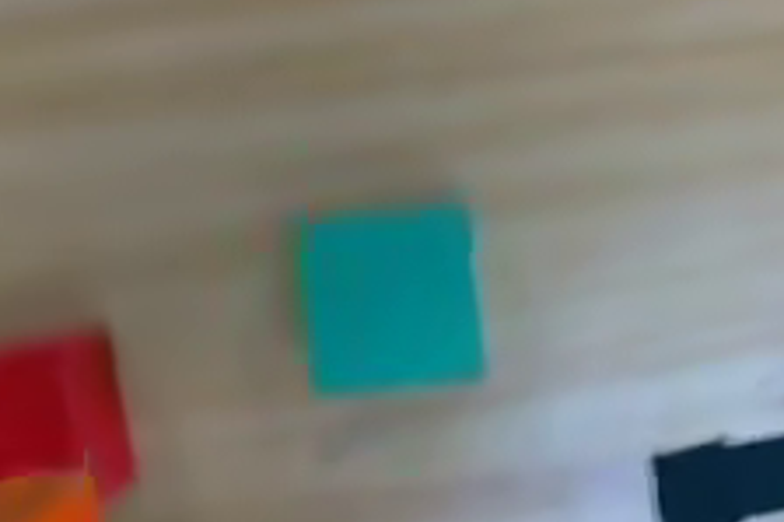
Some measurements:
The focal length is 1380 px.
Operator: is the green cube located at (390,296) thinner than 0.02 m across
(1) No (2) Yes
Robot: (1)
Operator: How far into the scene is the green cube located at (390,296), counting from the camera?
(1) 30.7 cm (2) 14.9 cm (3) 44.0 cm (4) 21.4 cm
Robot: (1)
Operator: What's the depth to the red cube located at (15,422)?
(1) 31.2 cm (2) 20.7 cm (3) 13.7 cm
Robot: (1)
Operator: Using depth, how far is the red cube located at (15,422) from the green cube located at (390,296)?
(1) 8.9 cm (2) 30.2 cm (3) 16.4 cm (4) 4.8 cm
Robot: (1)
